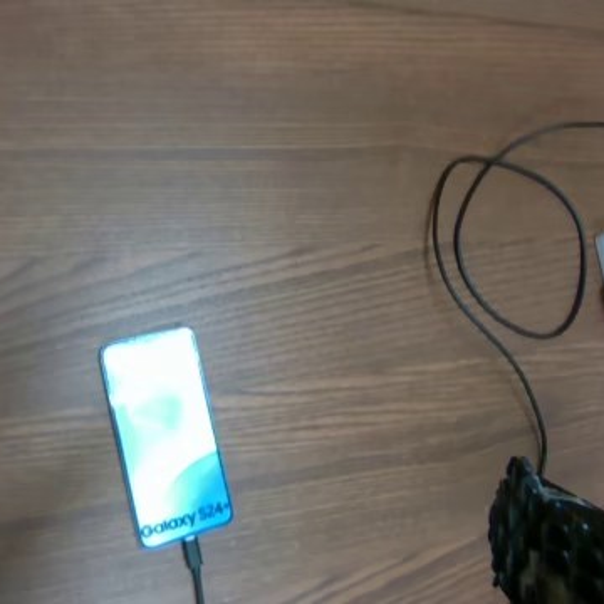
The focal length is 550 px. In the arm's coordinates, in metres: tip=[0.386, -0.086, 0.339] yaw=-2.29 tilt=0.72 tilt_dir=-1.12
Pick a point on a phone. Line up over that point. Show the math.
Phone: pixel (153, 376)
Where the gripper would land: (95, 428)
Error right in the image ≈ 0.041 m
Error up in the image ≈ 0.040 m
Image right, in the arm's axes = (cos(yaw), sin(yaw)) = (cos(-2.29), sin(-2.29)) = (-0.659, -0.752)
Image up, in the arm's axes = (-sin(yaw), cos(yaw)) = (0.752, -0.659)
Move = error right · image right + error up · image up = 0.041 · (-0.659, -0.752) + 0.040 · (0.752, -0.659) = (0.003, -0.057) m
Target = tip + move = (0.386, -0.086) + (0.003, -0.057) = (0.389, -0.143) m
Length of the move = √(0.003² + (-0.057)²) = 0.057 m
Lined up before moving (within 0.02 m)? 0.057 ≥ 0.02, so no
